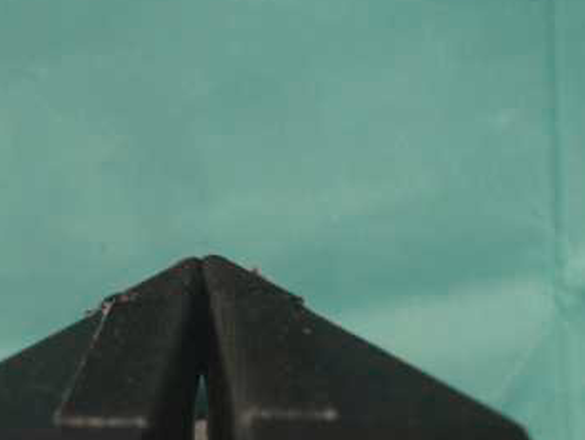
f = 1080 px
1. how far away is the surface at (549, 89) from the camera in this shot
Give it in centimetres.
41.6 centimetres.
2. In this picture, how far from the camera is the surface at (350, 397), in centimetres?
8.9 centimetres.
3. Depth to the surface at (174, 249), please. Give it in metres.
0.429 metres.
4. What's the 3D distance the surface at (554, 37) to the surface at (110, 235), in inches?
7.3 inches.
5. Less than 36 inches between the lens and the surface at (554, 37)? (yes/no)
Yes.
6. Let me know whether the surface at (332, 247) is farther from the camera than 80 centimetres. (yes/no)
No.
